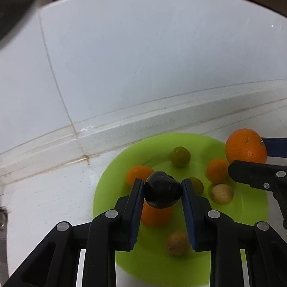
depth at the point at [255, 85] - 11.8 inches
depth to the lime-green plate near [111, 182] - 8.3 inches
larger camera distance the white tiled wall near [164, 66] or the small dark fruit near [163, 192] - the white tiled wall
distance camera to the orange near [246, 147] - 4.4 inches
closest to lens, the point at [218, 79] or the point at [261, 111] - the point at [218, 79]
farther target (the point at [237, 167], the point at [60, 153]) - the point at [60, 153]
